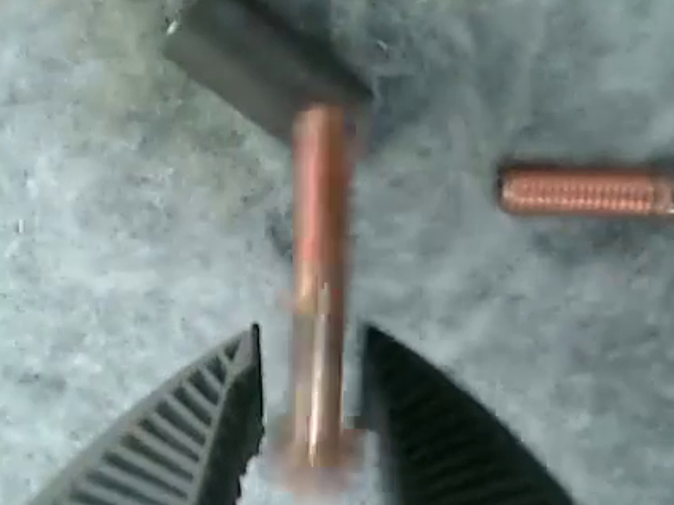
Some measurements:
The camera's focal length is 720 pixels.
Looking at the spot at pixel (94, 272) and the bolt seen at (320, 231), the camera sits closer to the bolt seen at (320, 231).
The spot at pixel (156, 405) sits 10.9cm from the camera.
A straight line from the spot at pixel (156, 405) to the bolt seen at (320, 231) would be 3.8cm long.
From the camera's viewpoint, the closer of the spot at pixel (23, 439) and the spot at pixel (367, 143) is the spot at pixel (367, 143).
